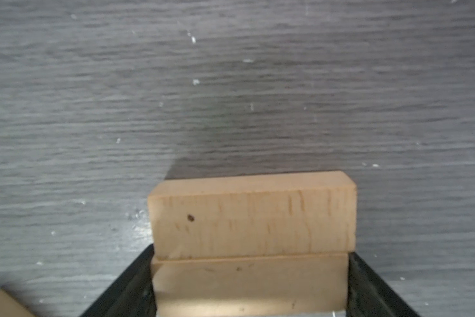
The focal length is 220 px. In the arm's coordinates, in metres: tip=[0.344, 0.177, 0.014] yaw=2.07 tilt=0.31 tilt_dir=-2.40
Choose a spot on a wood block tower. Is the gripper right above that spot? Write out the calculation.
Wood block tower: pixel (252, 220)
Spot straight below the gripper: (253, 256)
Offset right in the image ≈ 0.000 m
Offset up in the image ≈ 0.024 m
Image right, in the arm's axes = (cos(yaw), sin(yaw)) = (cos(2.07), sin(2.07)) = (-0.479, 0.878)
Image up, in the arm's axes = (-sin(yaw), cos(yaw)) = (-0.878, -0.479)
Move = offset right × image right + offset up × image up = 0.000 × (-0.479, 0.878) + 0.024 × (-0.878, -0.479) = (-0.021, -0.011) m
Target = tip + move = (0.344, 0.177) + (-0.021, -0.011) = (0.323, 0.166) m
Length of the move = √((-0.021)² + (-0.011)²) = 0.024 m
Lined up (within 0.02 m)? 0.024 ≥ 0.02, so no
